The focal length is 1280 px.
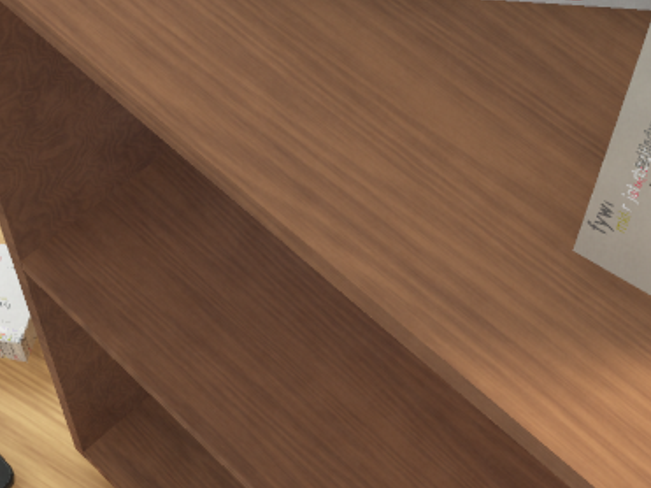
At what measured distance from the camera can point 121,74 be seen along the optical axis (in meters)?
0.392

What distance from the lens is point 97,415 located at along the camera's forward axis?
0.795 metres

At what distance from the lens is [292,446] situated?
57.3 centimetres

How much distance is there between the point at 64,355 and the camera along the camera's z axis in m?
0.715

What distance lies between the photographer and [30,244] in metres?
0.619

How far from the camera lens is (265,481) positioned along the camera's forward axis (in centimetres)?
56.4

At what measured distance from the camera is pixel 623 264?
1.148ft

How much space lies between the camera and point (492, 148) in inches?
14.95
